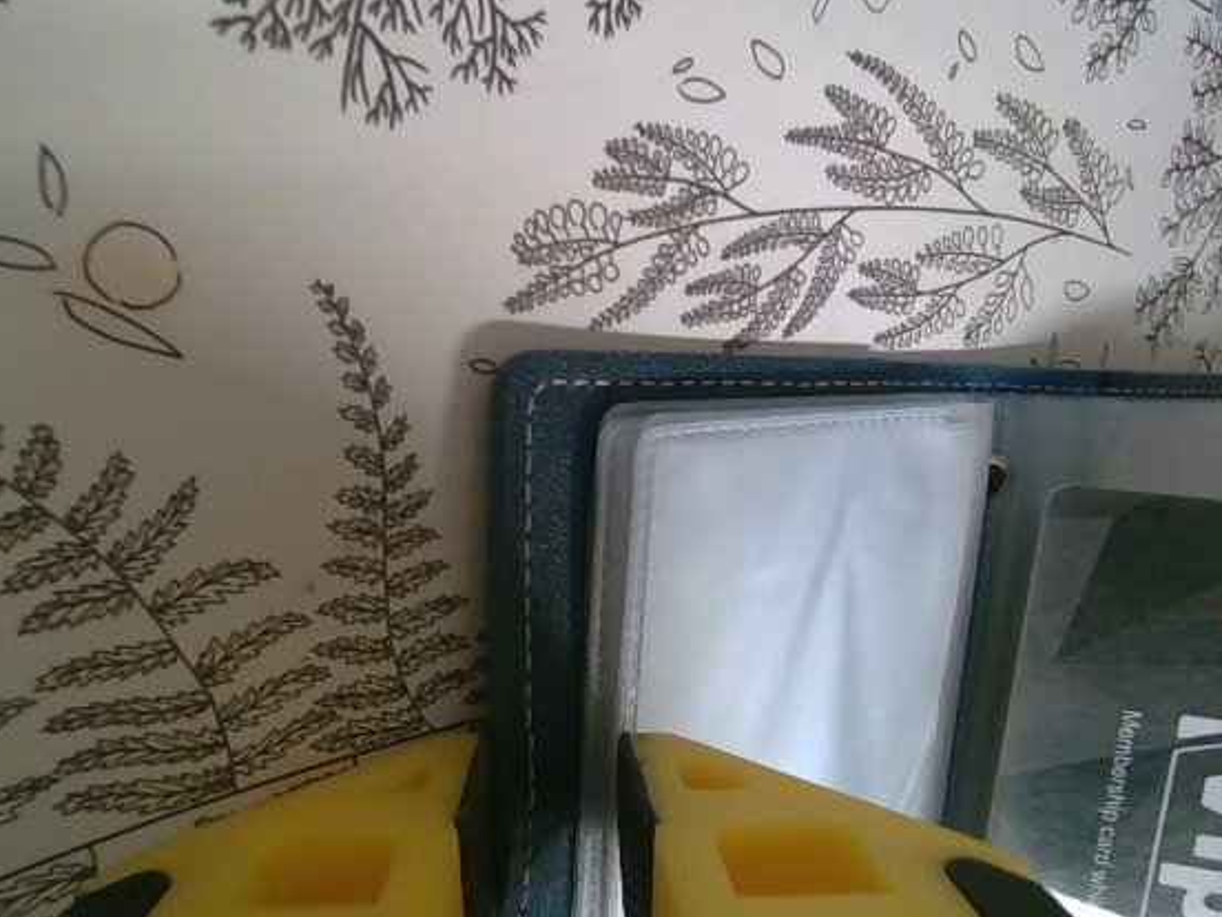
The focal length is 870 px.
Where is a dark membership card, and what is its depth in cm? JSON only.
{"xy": [1130, 701], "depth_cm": 11.0}
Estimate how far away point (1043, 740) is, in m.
0.116
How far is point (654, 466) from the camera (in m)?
0.090
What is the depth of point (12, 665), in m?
0.073
